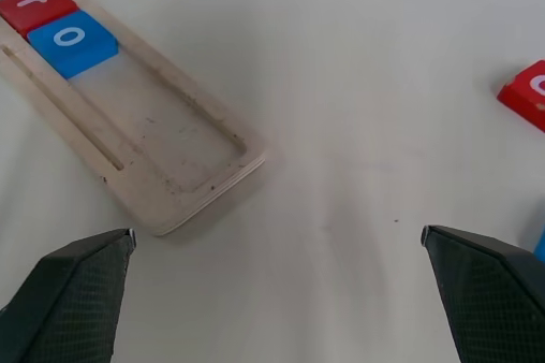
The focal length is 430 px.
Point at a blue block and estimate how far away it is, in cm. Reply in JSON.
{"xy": [74, 43], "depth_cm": 21.5}
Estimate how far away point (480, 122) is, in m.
0.187
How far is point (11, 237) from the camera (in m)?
0.163
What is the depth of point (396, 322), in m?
0.138
